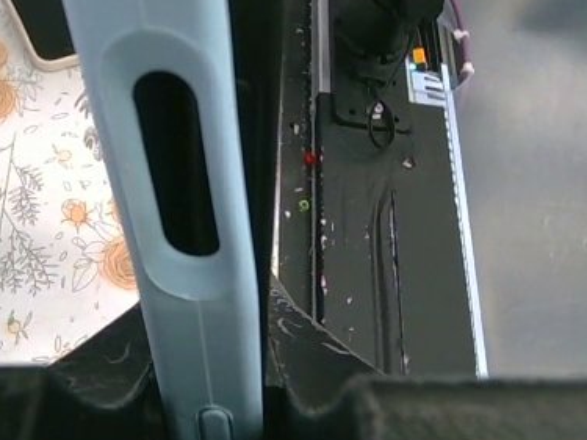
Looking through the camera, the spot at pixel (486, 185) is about 54.7 centimeters away.
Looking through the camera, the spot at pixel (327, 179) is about 50.0 centimeters away.
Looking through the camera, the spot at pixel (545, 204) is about 55.8 centimeters away.
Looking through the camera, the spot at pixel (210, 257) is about 6.6 centimeters away.
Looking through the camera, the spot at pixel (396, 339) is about 46.3 centimeters away.
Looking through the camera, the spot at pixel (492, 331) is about 49.0 centimeters away.
